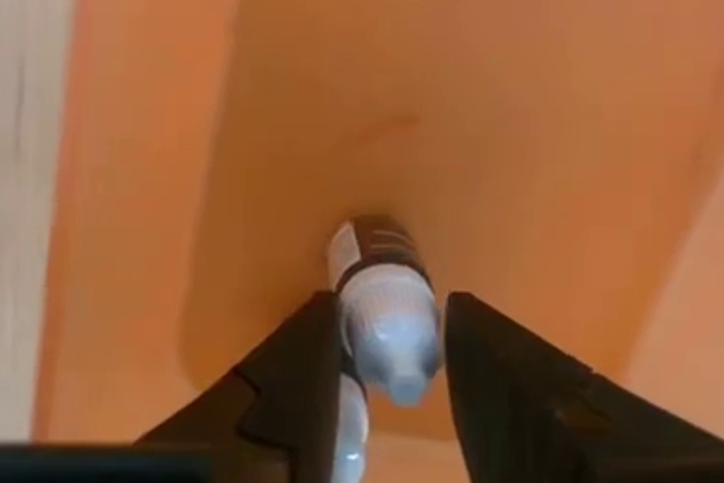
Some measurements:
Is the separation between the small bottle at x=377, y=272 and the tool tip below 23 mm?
yep
